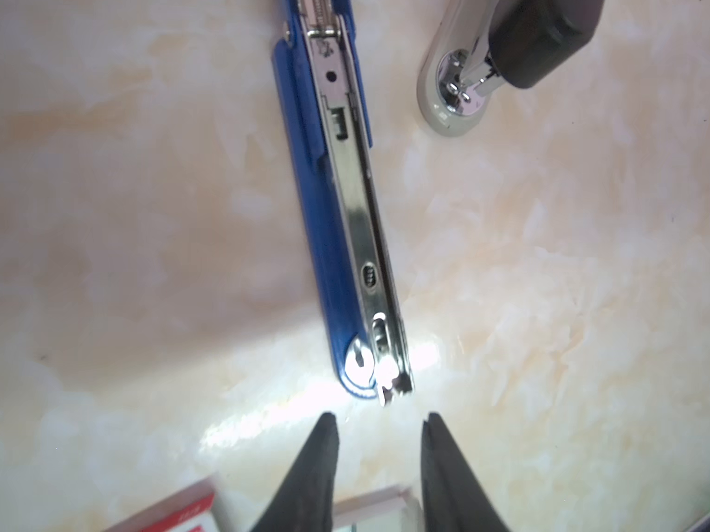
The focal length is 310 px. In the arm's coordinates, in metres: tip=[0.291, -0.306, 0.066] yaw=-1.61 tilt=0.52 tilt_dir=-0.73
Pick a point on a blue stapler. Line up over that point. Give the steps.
Blue stapler: pixel (313, 57)
Where the gripper would land: (335, 361)
Gap right in the image ≈ -0.013 m
Gap up in the image ≈ 0.115 m
Image right, in the arm's axes = (cos(yaw), sin(yaw)) = (cos(-1.61), sin(-1.61)) = (-0.039, -0.999)
Image up, in the arm's axes = (-sin(yaw), cos(yaw)) = (0.999, -0.039)
Move = gap right × image right + gap up × image up = -0.013 × (-0.039, -0.999) + 0.115 × (0.999, -0.039) = (0.115, 0.009) m
New position = tip + move = (0.291, -0.306) + (0.115, 0.009) = (0.406, -0.297) m
Length of the move = √(0.115² + 0.009²) = 0.115 m
Lined up before moving (within 0.02 m)? 0.115 ≥ 0.02, so no
